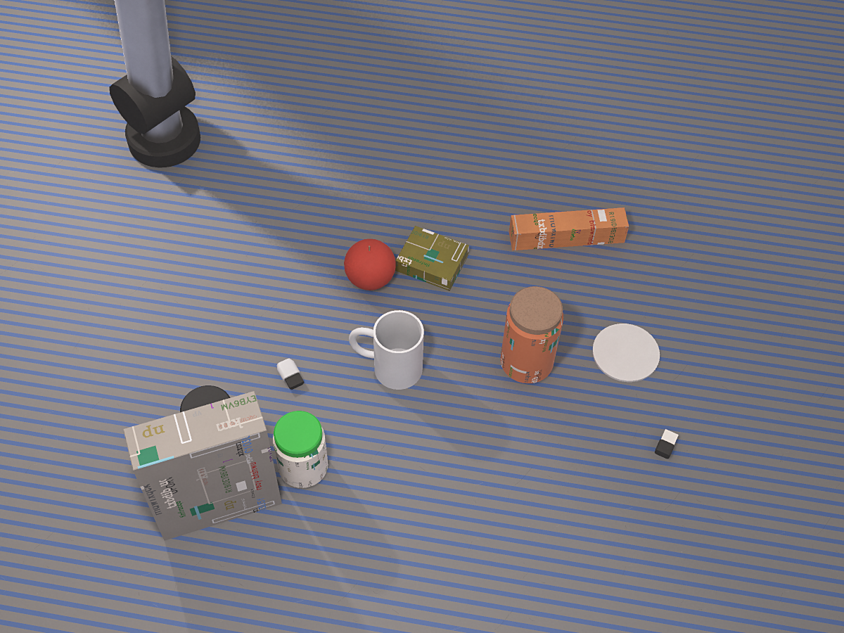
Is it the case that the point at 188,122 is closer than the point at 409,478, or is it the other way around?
the point at 409,478

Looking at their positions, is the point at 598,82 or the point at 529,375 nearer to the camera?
the point at 529,375

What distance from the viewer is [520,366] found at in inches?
63.46

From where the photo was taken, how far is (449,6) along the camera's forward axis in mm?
2067

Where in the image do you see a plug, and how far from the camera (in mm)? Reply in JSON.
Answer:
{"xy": [290, 373], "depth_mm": 1639}

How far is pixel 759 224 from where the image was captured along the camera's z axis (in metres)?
1.815

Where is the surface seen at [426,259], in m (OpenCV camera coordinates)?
(0.007, -0.084, 1.732)

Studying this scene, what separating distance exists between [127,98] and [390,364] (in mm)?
581

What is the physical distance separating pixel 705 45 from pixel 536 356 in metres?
0.767

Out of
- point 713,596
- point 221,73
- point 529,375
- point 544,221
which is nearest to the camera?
point 713,596

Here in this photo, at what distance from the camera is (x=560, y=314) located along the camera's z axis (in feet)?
5.067

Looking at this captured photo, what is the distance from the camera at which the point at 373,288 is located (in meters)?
1.706

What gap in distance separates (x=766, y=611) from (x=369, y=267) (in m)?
0.710

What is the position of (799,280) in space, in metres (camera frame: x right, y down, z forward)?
(0.571, -0.055, 1.758)

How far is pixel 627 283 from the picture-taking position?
1.749 metres

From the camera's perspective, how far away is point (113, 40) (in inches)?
79.02

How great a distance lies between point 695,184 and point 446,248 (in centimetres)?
42.9

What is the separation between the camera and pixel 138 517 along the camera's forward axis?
1.531 metres
